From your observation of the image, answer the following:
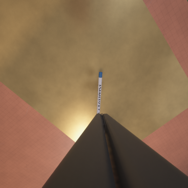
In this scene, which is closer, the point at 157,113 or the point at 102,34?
the point at 102,34

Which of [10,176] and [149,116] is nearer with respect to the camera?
[149,116]

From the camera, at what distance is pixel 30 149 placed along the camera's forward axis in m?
0.24

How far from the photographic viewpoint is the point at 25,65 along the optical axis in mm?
178

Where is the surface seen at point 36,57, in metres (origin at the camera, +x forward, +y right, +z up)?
(0.175, -0.126, 0.078)

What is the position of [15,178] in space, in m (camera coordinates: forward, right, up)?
(0.262, -0.257, -0.274)

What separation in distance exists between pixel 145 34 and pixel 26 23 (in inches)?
9.56

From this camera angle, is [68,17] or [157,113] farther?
[157,113]

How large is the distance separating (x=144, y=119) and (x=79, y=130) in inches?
7.12

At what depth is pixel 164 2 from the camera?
6.26 inches

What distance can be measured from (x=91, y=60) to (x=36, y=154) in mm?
312

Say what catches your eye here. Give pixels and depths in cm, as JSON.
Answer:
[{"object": "pen", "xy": [99, 92], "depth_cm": 19.1}]

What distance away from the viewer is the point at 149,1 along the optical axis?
0.16 meters

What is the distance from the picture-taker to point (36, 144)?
23.2 cm

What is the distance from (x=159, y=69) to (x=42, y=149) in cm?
37.9

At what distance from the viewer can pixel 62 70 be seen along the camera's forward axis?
18.4cm

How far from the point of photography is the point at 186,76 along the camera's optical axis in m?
0.20

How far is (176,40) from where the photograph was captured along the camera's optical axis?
177 millimetres
